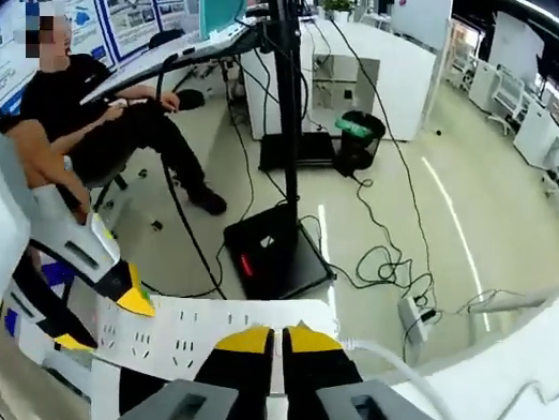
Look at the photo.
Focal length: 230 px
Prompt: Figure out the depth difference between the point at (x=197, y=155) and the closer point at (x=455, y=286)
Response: The distance from the camera to the point at (x=197, y=155) minus the distance to the point at (x=455, y=286) comes out to 73.3cm.

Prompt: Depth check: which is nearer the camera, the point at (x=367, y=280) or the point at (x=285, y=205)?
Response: From the camera's viewpoint, the closer of the point at (x=367, y=280) and the point at (x=285, y=205) is the point at (x=367, y=280).

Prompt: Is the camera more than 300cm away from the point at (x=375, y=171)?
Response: No.

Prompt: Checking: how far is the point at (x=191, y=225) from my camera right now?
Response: The point at (x=191, y=225) has a depth from the camera of 116.1cm.

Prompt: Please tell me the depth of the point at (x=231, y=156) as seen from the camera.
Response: The point at (x=231, y=156) lies at roughly 151.1cm from the camera.

